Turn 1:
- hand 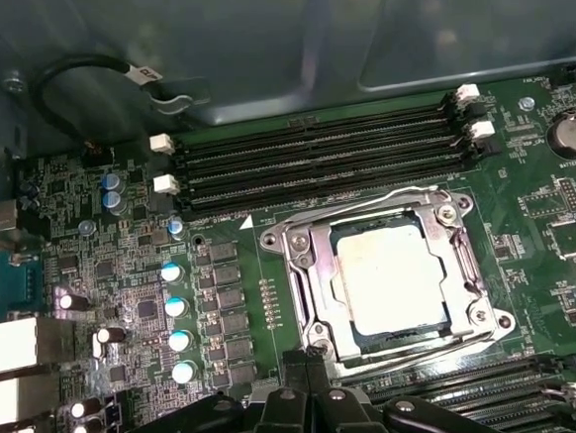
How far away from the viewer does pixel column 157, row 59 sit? 15.1 centimeters
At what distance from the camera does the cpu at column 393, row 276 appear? 16.9 centimeters
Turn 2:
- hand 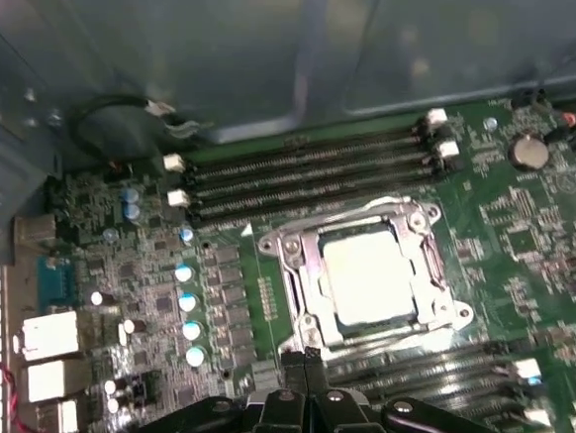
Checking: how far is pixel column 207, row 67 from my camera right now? 16.6 centimeters
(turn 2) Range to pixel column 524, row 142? 22.9 centimeters
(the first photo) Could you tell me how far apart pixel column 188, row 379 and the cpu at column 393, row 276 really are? 9.4 centimeters
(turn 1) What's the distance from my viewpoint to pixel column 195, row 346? 16.5 centimeters
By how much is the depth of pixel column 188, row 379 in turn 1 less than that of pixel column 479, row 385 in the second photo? 4.0 centimeters
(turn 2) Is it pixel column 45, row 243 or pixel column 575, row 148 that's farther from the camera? pixel column 575, row 148
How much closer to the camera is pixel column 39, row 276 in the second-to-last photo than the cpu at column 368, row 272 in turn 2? 3.3 centimeters
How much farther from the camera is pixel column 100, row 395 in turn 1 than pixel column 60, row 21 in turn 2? 3.2 centimeters
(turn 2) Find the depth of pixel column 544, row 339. 20.4 centimeters
